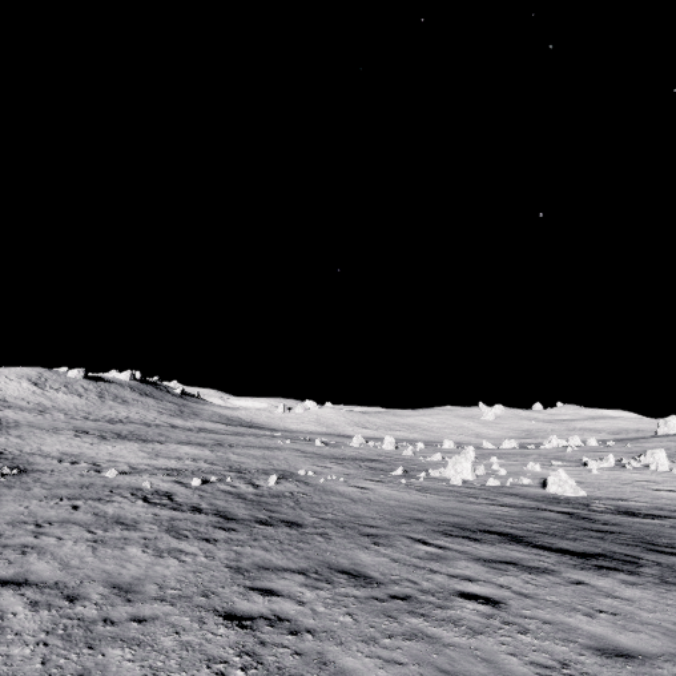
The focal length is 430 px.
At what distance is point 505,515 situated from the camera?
15.8m

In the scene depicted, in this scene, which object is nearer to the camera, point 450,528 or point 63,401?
point 450,528

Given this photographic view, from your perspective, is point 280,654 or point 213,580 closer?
point 280,654

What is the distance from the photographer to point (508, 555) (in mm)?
10638

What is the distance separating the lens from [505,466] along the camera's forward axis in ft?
113

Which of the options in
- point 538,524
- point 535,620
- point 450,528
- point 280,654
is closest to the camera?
point 280,654

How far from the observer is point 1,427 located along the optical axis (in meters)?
32.2

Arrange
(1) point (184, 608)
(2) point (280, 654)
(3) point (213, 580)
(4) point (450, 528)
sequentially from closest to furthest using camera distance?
(2) point (280, 654) → (1) point (184, 608) → (3) point (213, 580) → (4) point (450, 528)

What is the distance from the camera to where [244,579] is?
7687 mm

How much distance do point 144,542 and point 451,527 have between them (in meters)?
8.69

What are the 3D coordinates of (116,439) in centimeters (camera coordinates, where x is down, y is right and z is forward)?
(781, -1692, 3204)

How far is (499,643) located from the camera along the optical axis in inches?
241

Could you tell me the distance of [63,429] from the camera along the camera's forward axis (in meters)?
35.7

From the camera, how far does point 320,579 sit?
26.3 ft

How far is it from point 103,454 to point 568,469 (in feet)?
106

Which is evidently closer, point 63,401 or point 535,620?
point 535,620

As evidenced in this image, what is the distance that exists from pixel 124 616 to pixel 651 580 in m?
10.5

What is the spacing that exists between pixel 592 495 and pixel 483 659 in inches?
810

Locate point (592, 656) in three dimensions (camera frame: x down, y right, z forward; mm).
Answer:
(4322, 3431, 5994)

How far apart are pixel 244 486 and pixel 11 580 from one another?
11157mm

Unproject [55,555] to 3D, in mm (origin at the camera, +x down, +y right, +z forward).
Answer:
(4202, -5455, 8121)

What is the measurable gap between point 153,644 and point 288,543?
16.6ft

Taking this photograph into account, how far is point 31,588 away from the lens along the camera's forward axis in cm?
659
